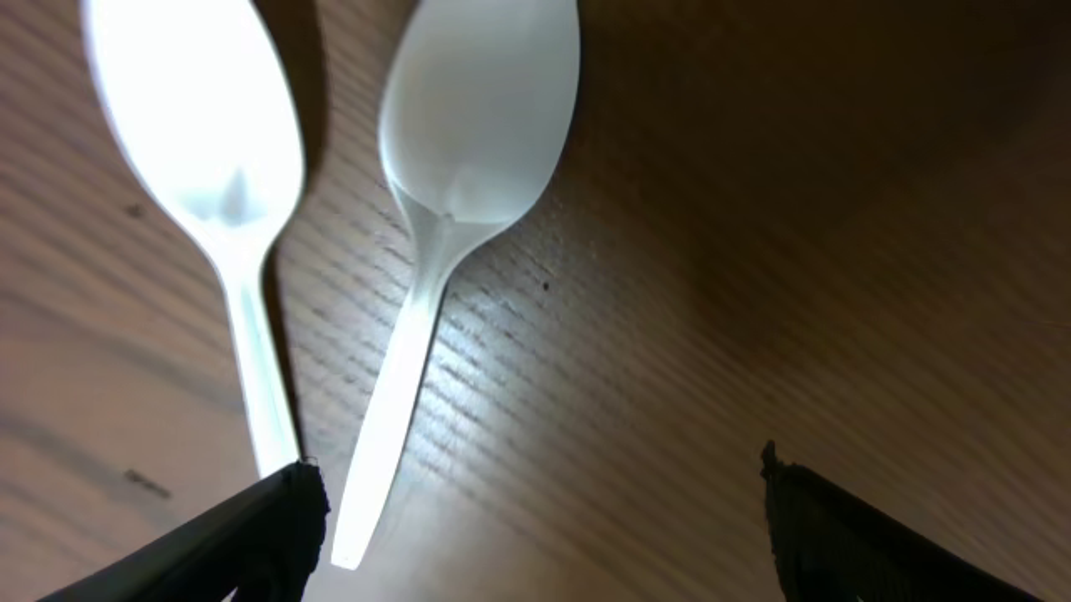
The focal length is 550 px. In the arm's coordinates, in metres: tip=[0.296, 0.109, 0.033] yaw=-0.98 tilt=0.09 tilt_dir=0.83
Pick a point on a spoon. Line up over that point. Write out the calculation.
Spoon: pixel (486, 72)
Going straight down, the gripper lands at: (540, 368)
Error right in the picture: about -0.011 m
Error up in the picture: about 0.069 m
Picture right, in the arm's axes = (cos(yaw), sin(yaw)) = (cos(-0.98), sin(-0.98)) = (0.557, -0.830)
Picture up, in the arm's axes = (-sin(yaw), cos(yaw)) = (0.830, 0.557)
Move = error right * picture right + error up * picture up = -0.011 * (0.557, -0.830) + 0.069 * (0.830, 0.557) = (0.051, 0.048) m
New position = tip + move = (0.296, 0.109) + (0.051, 0.048) = (0.347, 0.157) m
Distance to move = sqrt(0.051^2 + 0.048^2) = 0.070 m
Lined up before the move (within 0.02 m)? 0.070 >= 0.02, so no
